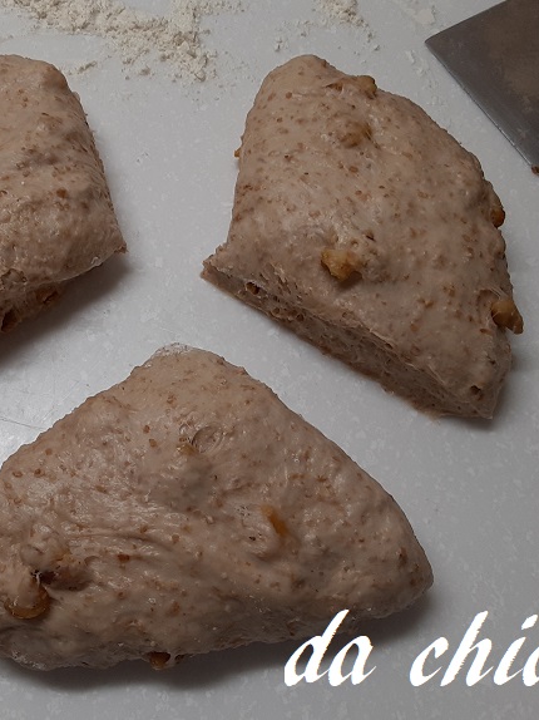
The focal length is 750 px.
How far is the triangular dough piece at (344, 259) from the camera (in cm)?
29.2
